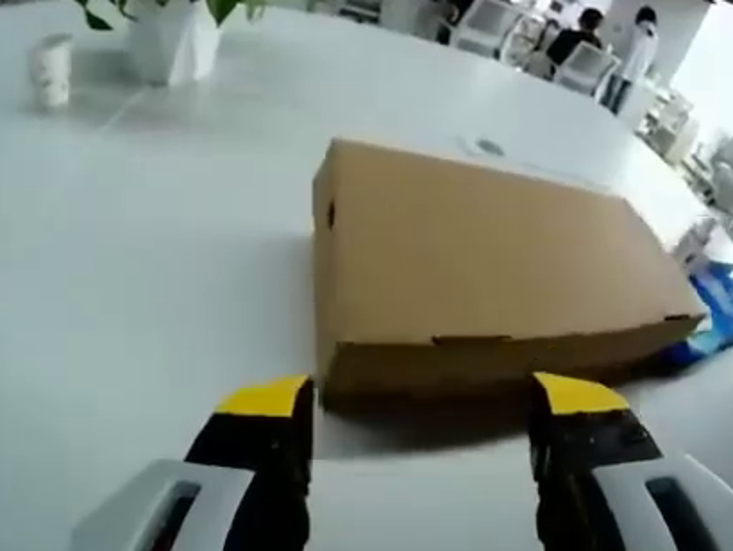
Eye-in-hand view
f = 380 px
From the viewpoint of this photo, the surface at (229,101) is 16.6 in away.
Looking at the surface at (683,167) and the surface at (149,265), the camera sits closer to the surface at (149,265).
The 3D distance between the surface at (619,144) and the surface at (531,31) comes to 138.9 in.
